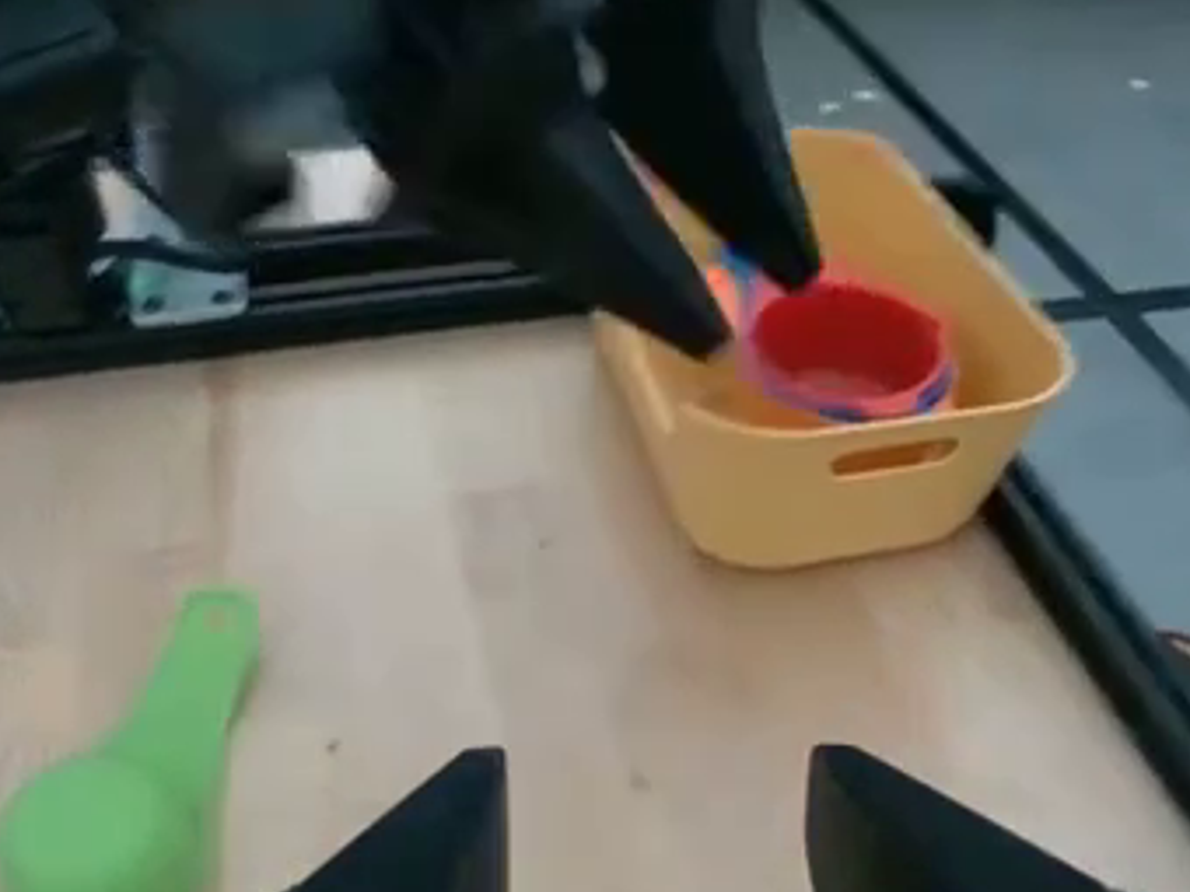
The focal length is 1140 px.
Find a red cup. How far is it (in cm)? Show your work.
Position in the image: (845, 344)
Edge pixels: (754, 348), (946, 348)
Size in the image = 946 - 754 = 192 px
Physical size ~ 7.0 cm
Distance = focal length * physical size / size in the image = 1140 * 7.0 / 192 = 41.6 cm
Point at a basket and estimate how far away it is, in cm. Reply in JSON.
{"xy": [792, 487], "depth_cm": 38.7}
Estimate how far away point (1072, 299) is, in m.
2.04
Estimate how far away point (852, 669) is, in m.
0.40
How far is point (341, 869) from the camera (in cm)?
7.8
